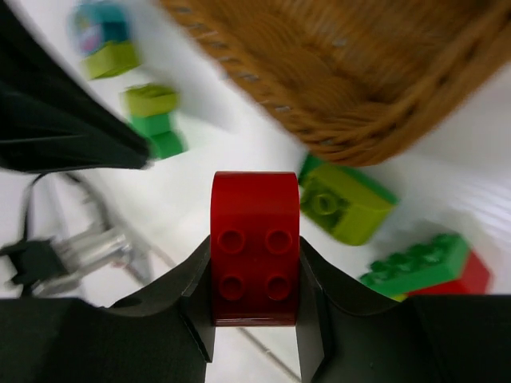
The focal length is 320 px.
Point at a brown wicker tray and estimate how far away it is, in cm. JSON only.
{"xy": [359, 76], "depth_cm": 16.4}
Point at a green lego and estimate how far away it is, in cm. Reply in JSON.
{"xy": [437, 262], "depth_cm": 15.5}
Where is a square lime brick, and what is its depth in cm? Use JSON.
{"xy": [152, 99], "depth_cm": 26.9}
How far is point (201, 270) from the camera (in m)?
0.098
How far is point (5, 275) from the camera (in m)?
0.398
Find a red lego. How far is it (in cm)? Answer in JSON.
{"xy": [254, 205], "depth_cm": 11.0}
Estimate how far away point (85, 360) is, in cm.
3.6
